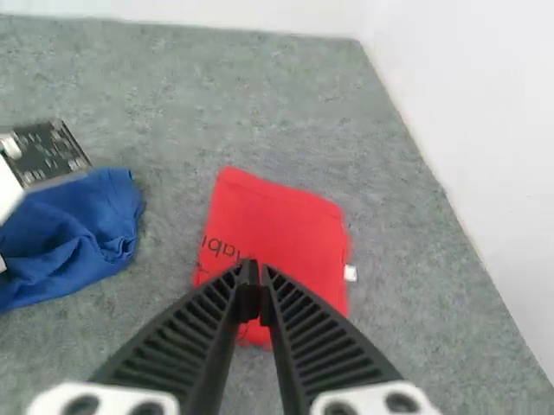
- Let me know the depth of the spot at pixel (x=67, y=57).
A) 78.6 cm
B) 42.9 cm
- B)
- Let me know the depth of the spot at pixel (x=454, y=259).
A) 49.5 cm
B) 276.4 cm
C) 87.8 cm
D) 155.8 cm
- A)
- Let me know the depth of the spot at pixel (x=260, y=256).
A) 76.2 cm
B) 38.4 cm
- B)
